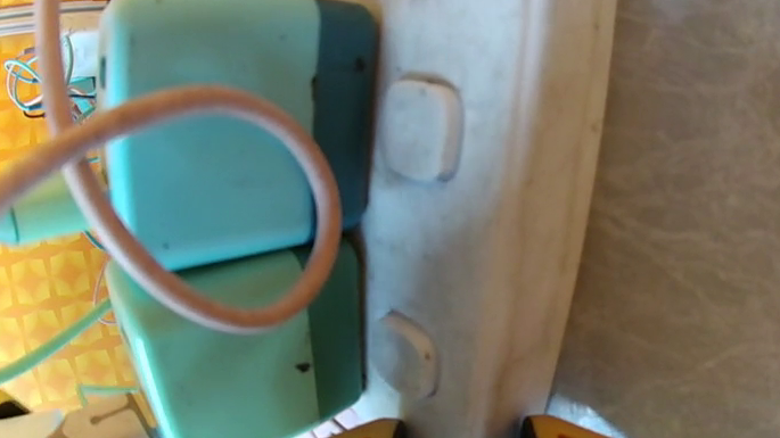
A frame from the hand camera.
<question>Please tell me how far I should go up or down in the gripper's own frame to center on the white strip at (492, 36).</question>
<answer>up 0.073 m</answer>
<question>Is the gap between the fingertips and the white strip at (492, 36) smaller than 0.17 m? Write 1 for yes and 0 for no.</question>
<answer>1</answer>
